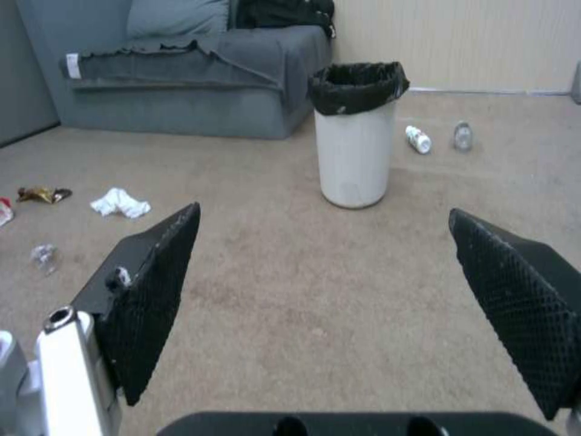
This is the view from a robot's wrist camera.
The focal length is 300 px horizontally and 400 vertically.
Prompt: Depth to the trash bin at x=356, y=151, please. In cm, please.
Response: Maybe 77.4 centimeters.

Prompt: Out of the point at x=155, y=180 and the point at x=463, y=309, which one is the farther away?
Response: The point at x=155, y=180 is deeper.

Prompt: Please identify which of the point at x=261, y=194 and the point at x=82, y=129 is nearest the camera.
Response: The point at x=261, y=194, by the look of it.

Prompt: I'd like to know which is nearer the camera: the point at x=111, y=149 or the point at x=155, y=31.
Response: The point at x=111, y=149 is closer to the camera.

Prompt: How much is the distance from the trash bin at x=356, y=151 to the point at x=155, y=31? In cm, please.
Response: Around 148.5 centimeters.

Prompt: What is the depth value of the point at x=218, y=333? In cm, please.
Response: Depth: 57.1 centimeters.

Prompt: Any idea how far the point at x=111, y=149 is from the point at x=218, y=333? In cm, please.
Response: They're about 118.1 centimeters apart.

